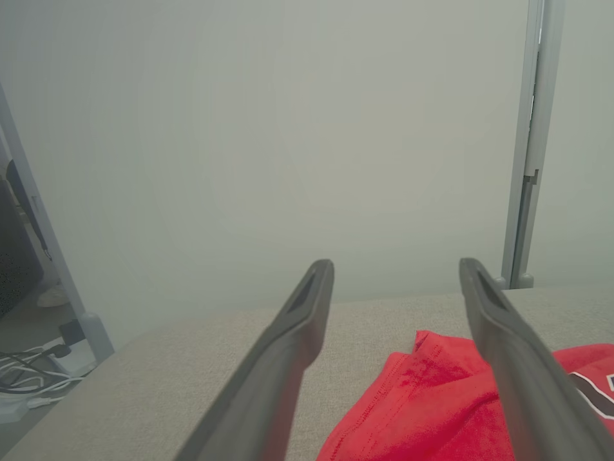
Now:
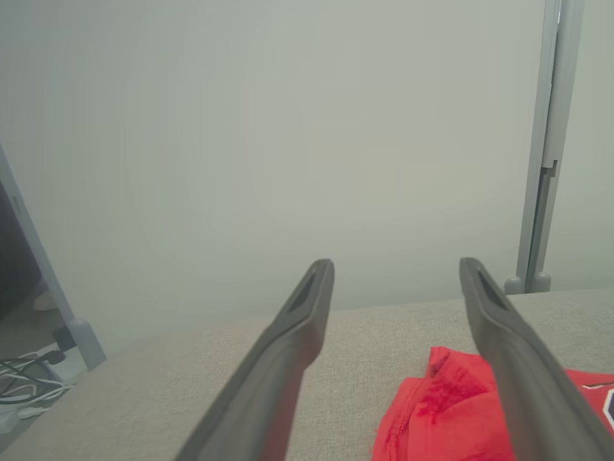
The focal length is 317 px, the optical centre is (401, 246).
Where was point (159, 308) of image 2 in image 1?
[166, 302]
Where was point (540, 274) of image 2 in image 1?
[524, 274]
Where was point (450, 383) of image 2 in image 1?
[428, 358]
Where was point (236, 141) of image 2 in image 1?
[242, 148]
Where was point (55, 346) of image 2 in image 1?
[61, 340]
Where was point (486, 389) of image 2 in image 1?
[458, 363]
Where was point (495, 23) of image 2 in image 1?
[481, 43]
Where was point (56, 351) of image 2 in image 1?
[62, 345]
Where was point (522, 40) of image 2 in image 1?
[505, 59]
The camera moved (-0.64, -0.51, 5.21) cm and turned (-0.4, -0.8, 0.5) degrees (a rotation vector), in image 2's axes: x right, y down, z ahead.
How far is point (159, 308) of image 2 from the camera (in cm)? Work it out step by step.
Match in image 1: (166, 302)
Lens distortion: small
With the camera's turn undone = (166, 302) rotated by (0.4, 0.8, -0.5) degrees = (174, 301)
Shift in x = 174 - 159 = 15 px
Pixels from centre = 174 - 401 = -227 px
Depth = (focal length · move right - pixels from centre · move ahead) / shift = (317 · (-0.64) - (-227) · 5.21) / 15 = (-202.88 - (-1182.67)) / 15 = 979.79 / 15 = 65.3 cm
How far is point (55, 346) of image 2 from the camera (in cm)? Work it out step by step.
Match in image 1: (61, 340)
Lens distortion: too large to triangulate
Depth ≈ 88.3 cm
